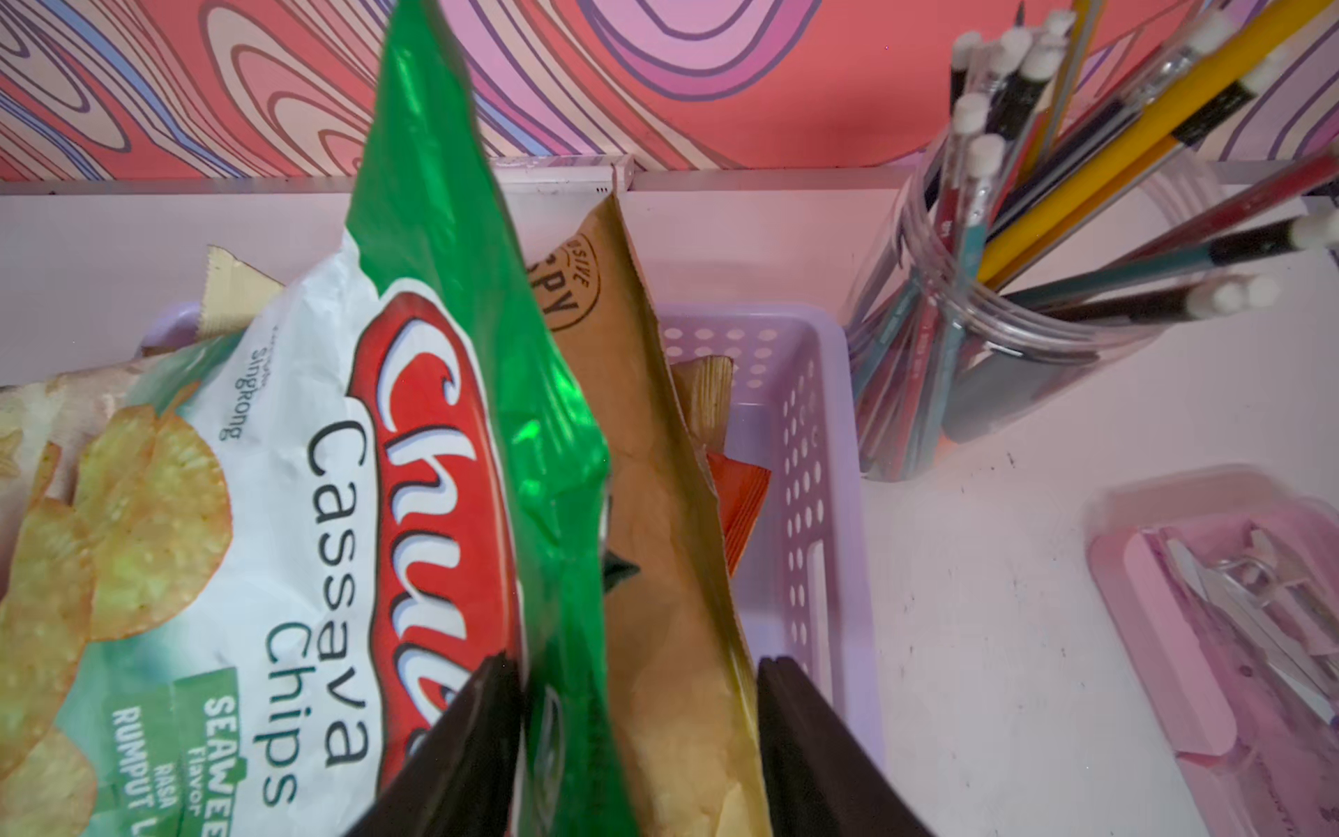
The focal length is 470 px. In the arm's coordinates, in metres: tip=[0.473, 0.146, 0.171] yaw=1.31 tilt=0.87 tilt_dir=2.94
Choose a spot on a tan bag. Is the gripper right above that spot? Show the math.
Tan bag: at (651, 472)
Going straight down, the gripper lands at: (662, 669)
Offset right in the picture ≈ -0.003 m
Offset up in the picture ≈ 0.053 m
Picture right, in the arm's axes = (cos(yaw), sin(yaw)) = (cos(1.31), sin(1.31)) = (0.258, 0.966)
Picture up, in the arm's axes = (-sin(yaw), cos(yaw)) = (-0.966, 0.258)
Move = offset right · picture right + offset up · picture up = -0.003 · (0.258, 0.966) + 0.053 · (-0.966, 0.258) = (-0.052, 0.011) m
Target = tip + move = (0.473, 0.146) + (-0.052, 0.011) = (0.421, 0.157) m
Distance to move = √((-0.052)² + 0.011²) = 0.053 m
Lined up (within 0.02 m)? 0.053 ≥ 0.02, so no
